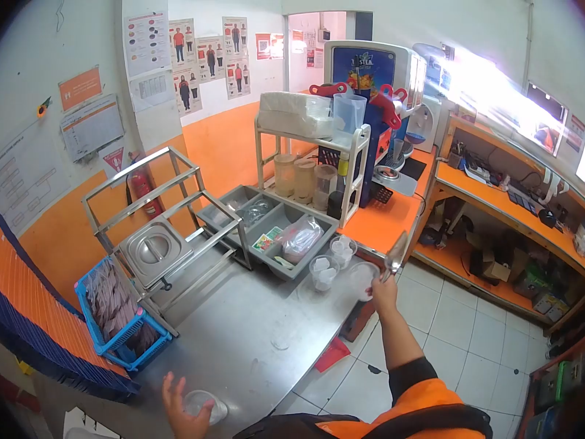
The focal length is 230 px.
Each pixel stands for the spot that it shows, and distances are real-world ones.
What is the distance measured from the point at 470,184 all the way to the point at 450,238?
74.3 centimetres

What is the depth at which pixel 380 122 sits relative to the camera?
0.698m

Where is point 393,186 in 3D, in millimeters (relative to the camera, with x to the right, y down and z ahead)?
(397, -131, 819)

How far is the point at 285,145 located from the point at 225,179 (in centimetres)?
90.0

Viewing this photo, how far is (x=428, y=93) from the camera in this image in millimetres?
1208

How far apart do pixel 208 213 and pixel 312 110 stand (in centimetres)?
54.7

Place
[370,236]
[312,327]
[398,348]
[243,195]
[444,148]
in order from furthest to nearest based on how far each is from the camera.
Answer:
[444,148] > [243,195] > [370,236] > [312,327] > [398,348]

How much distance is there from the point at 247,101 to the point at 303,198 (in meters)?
1.513

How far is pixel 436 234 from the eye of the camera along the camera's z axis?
1555 millimetres

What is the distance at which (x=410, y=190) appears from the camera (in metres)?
0.812

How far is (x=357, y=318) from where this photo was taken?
1.078 metres

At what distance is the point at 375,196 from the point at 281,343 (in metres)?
0.692

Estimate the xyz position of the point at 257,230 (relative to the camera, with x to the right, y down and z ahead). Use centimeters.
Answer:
(-13.2, 4.0, 83.2)

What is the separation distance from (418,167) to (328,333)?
1189 millimetres

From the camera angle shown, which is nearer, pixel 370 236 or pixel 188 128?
pixel 370 236

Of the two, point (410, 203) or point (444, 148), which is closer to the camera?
point (410, 203)

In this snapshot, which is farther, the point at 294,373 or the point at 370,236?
the point at 370,236

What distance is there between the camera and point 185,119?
1.444 m

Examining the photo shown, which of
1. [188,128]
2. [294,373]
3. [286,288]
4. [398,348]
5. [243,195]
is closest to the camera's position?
[398,348]

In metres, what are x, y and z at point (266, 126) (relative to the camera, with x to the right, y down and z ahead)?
(-0.094, -0.339, 0.771)

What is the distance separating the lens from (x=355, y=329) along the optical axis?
44.62 inches

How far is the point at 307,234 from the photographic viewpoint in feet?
2.456

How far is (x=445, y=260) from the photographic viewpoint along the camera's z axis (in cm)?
149.3
